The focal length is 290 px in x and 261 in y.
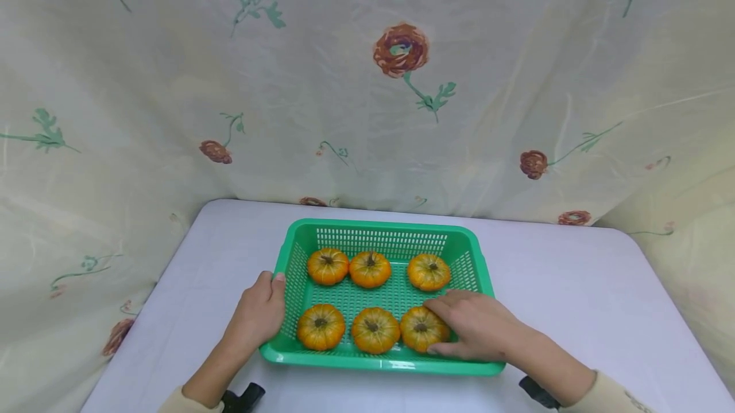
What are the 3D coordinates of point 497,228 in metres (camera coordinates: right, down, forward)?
(0.323, 0.060, 0.681)

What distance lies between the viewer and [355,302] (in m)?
0.549

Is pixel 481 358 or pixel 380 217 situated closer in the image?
pixel 481 358

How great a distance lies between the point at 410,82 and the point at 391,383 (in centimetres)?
51.2

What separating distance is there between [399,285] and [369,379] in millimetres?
180

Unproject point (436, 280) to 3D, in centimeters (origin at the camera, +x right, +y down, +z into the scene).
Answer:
(14.2, 15.0, 53.0)

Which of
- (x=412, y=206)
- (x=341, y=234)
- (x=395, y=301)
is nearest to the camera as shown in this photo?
(x=395, y=301)

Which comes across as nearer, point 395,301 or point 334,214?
point 395,301

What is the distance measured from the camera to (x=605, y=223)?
0.674m

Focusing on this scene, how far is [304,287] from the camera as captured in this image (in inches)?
21.80

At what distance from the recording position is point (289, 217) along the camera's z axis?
2.335 feet

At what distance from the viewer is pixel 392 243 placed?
1.964ft

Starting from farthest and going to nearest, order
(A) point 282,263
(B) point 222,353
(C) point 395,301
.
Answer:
(C) point 395,301
(A) point 282,263
(B) point 222,353

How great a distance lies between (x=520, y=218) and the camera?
26.88 inches

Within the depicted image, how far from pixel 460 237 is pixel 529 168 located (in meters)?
0.192

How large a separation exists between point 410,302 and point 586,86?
0.467 metres

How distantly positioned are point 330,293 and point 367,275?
85 millimetres

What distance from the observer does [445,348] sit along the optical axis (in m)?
0.421

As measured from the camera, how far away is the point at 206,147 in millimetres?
553

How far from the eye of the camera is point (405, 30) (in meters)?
0.357

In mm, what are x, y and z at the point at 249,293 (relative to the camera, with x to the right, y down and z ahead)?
(-160, 143, 430)

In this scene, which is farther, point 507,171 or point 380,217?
point 380,217

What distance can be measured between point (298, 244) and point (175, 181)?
29.1 cm
